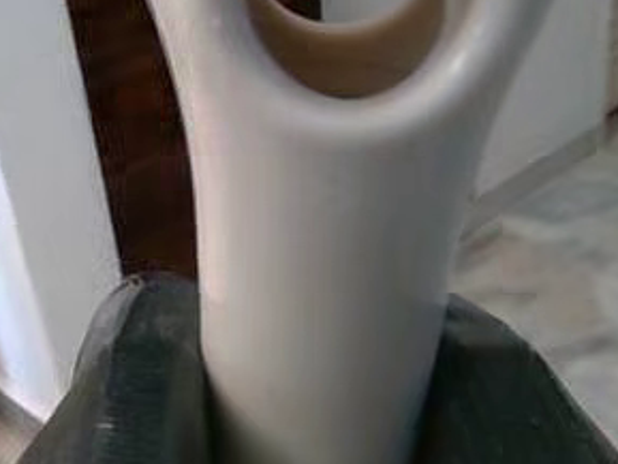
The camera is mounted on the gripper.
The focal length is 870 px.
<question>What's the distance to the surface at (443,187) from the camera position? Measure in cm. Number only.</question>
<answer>6.7</answer>
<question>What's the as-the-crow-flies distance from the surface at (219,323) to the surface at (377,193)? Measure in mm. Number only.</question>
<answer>18</answer>
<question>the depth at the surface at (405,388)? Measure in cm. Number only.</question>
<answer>7.1</answer>
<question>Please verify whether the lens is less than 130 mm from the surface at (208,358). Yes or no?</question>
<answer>Yes.</answer>
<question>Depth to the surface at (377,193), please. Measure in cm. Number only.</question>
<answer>6.3</answer>
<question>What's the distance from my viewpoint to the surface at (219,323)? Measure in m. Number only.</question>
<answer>0.072</answer>
